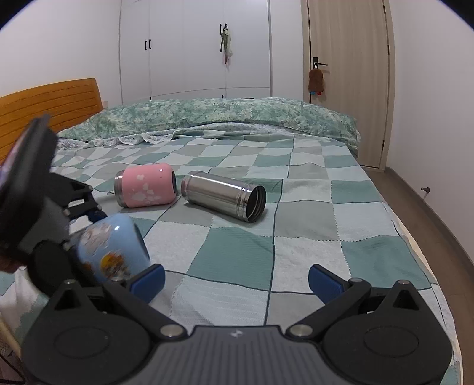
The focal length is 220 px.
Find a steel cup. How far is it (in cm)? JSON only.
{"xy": [224, 195], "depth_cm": 36.2}
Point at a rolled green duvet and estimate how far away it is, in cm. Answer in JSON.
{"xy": [222, 118], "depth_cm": 90.9}
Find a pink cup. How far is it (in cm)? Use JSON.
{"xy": [145, 185], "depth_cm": 38.7}
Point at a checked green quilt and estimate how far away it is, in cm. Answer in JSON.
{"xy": [296, 237], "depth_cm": 30.7}
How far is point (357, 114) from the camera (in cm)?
170.6
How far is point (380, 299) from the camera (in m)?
0.074
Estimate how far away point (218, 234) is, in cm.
32.8
